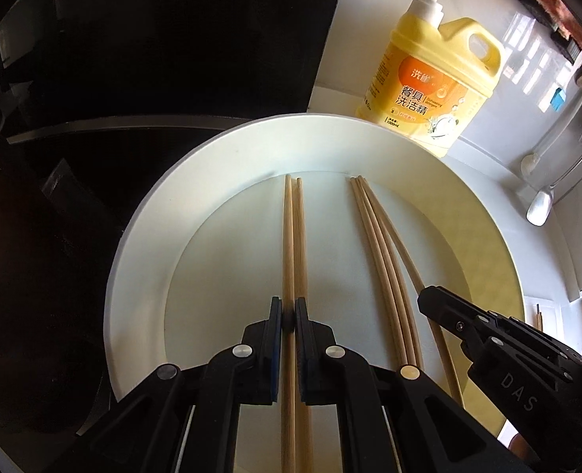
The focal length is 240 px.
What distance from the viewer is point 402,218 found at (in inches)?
8.09

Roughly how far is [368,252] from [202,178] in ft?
0.432

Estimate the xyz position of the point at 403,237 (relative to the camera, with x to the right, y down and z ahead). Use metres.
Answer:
(0.099, 0.000, 0.197)

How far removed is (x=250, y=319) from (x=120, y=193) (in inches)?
7.14

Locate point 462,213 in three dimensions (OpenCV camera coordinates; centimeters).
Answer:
(15.9, -2.2, 18.2)

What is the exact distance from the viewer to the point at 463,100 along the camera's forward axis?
0.606 ft

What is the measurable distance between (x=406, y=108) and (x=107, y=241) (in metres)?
0.296

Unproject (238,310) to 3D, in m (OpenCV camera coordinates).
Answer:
(-0.033, 0.046, 0.145)

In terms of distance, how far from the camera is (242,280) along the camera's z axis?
0.154 meters

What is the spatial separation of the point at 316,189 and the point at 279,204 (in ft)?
0.120

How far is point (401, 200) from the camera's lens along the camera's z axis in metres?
0.215

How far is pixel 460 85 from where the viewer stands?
0.553ft

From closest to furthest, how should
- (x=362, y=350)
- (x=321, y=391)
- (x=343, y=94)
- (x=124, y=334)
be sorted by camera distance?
(x=321, y=391), (x=124, y=334), (x=362, y=350), (x=343, y=94)

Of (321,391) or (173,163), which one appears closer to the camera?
(321,391)

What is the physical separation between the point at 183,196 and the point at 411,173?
18.8 centimetres

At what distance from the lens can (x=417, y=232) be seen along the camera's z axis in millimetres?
203

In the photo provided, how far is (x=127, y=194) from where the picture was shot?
0.644 feet

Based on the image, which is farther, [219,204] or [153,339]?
[219,204]

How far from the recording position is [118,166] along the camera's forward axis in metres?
0.211

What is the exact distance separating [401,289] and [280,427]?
12.9cm

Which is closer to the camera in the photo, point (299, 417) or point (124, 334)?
point (124, 334)

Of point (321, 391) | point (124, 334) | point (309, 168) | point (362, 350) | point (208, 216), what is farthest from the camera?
point (309, 168)

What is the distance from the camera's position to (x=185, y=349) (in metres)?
0.126
